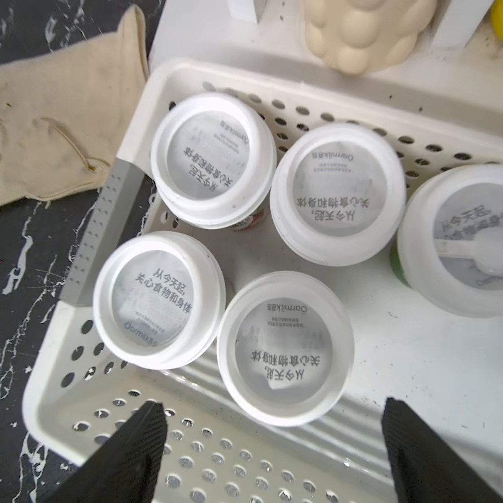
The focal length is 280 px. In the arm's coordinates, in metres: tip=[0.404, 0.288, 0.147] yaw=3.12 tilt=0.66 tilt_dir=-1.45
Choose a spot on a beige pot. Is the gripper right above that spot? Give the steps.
Beige pot: pixel (363, 30)
Going straight down, the gripper lands at: (286, 382)
Gap right in the picture ~ 0.048 m
Gap up in the picture ~ 0.193 m
Picture right, in the arm's axes = (cos(yaw), sin(yaw)) = (cos(3.12), sin(3.12)) = (-1.000, 0.022)
Picture up, in the arm's axes = (-sin(yaw), cos(yaw)) = (-0.022, -1.000)
Move = gap right * picture right + gap up * picture up = 0.048 * (-1.000, 0.022) + 0.193 * (-0.022, -1.000) = (-0.052, -0.192) m
Goal = tip + move = (0.404, 0.288) + (-0.052, -0.192) = (0.352, 0.096) m
Length of the move = sqrt((-0.052)**2 + (-0.192)**2) = 0.199 m
Lined up (within 0.02 m)? 0.199 >= 0.02, so no
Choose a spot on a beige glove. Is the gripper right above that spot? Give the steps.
Beige glove: pixel (15, 139)
Going straight down, the gripper lands at: (286, 382)
Gap right in the picture ~ -0.255 m
Gap up in the picture ~ 0.176 m
Picture right, in the arm's axes = (cos(yaw), sin(yaw)) = (cos(3.12), sin(3.12)) = (-1.000, 0.022)
Picture up, in the arm's axes = (-sin(yaw), cos(yaw)) = (-0.022, -1.000)
Move = gap right * picture right + gap up * picture up = -0.255 * (-1.000, 0.022) + 0.176 * (-0.022, -1.000) = (0.251, -0.182) m
Goal = tip + move = (0.404, 0.288) + (0.251, -0.182) = (0.655, 0.106) m
Length of the move = sqrt(0.251**2 + (-0.182)**2) = 0.310 m
Lined up (within 0.02 m)? 0.310 >= 0.02, so no
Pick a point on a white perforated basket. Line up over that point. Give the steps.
White perforated basket: pixel (189, 453)
Going straight down, the gripper lands at: (286, 382)
Gap right in the picture ~ -0.060 m
Gap up in the picture ~ -0.046 m
Picture right, in the arm's axes = (cos(yaw), sin(yaw)) = (cos(3.12), sin(3.12)) = (-1.000, 0.022)
Picture up, in the arm's axes = (-sin(yaw), cos(yaw)) = (-0.022, -1.000)
Move = gap right * picture right + gap up * picture up = -0.060 * (-1.000, 0.022) + (-0.046) * (-0.022, -1.000) = (0.061, 0.045) m
Goal = tip + move = (0.404, 0.288) + (0.061, 0.045) = (0.465, 0.333) m
Length of the move = sqrt(0.061**2 + 0.045**2) = 0.076 m
Already lined up (within 0.02 m)? 0.076 >= 0.02, so no
